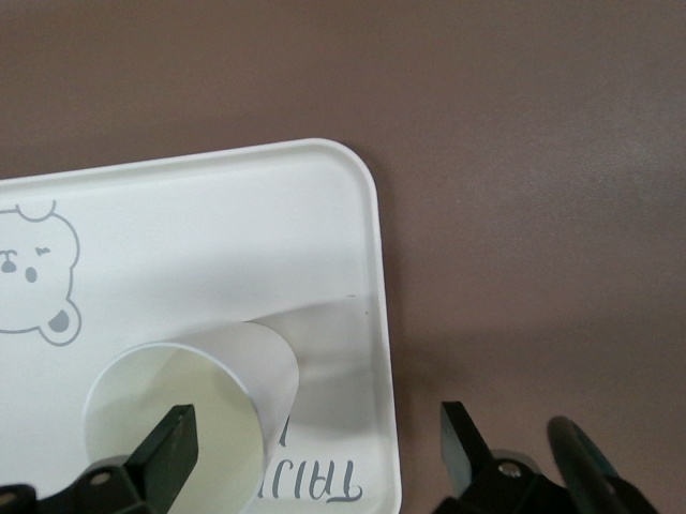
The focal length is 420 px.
In the pointing direction, the distance still to close between the jaws and the tray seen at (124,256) is 3.6 in.
Looking through the camera, the cup is about 6.0 in away.
The horizontal and vertical correction to target the cup is 1.2 in to the left and 0.7 in up.
To grasp the tray, the jaws have to slide left.
